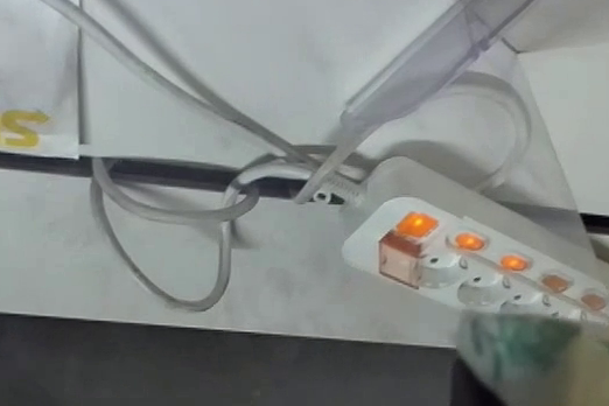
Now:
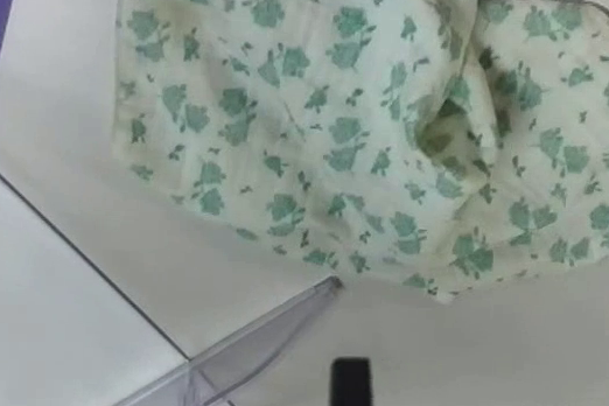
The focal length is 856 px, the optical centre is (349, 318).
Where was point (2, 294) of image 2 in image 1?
out of view
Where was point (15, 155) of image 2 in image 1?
out of view
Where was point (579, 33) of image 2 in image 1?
out of view
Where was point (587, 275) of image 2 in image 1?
out of view
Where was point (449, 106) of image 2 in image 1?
out of view
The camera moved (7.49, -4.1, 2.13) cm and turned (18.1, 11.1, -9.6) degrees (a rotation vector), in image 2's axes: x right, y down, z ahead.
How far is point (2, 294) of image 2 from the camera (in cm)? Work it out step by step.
In image 1: out of view, so can't triangulate
Estimated depth ≈ 47.5 cm
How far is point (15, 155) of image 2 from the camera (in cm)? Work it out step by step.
In image 1: out of view, so can't triangulate
Estimated depth ≈ 43.1 cm
